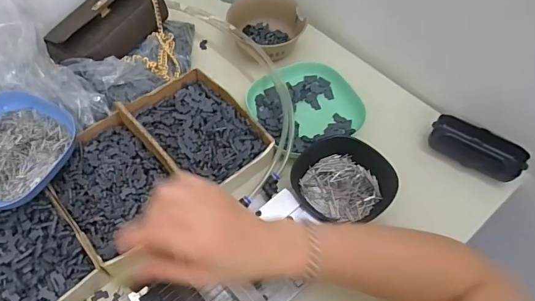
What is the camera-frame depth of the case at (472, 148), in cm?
49.1
